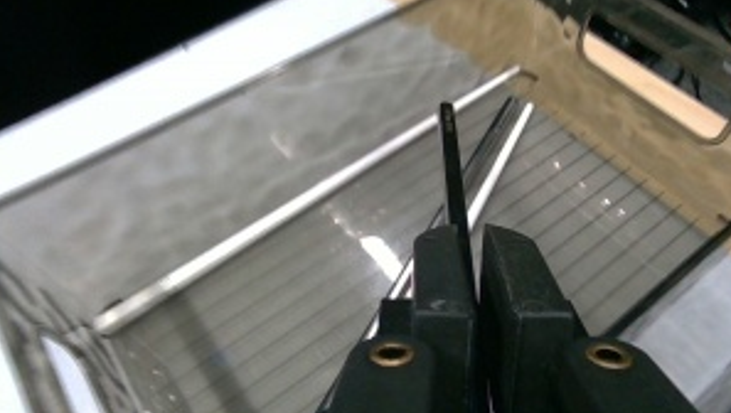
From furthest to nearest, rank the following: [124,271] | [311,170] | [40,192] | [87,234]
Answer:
1. [311,170]
2. [124,271]
3. [87,234]
4. [40,192]

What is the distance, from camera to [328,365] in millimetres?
216

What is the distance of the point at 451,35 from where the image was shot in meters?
0.261

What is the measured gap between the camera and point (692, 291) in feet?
0.715

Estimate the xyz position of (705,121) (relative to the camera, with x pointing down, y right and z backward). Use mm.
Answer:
(-40, 159, -238)

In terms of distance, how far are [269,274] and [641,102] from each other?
0.646 feet

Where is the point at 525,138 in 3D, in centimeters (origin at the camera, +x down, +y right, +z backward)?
(-3.5, 8.4, -27.5)

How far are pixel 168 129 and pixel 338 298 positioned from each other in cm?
9.5

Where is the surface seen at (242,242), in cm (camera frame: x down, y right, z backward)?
(1.6, -5.5, -24.8)

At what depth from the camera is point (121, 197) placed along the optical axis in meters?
0.208

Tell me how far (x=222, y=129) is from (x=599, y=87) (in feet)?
0.614

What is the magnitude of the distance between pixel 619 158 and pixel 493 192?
69mm

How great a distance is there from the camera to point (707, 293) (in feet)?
0.708

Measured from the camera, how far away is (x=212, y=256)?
0.245 m

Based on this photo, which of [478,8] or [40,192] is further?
[478,8]

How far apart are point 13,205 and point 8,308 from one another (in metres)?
0.038

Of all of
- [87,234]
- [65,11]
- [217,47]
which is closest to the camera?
[87,234]

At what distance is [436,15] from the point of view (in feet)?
0.811

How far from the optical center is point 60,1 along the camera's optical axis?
1.485ft

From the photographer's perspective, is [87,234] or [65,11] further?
[65,11]

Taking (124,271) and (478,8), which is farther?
(478,8)

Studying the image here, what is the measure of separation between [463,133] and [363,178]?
0.059 metres

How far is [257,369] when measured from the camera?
21.9cm
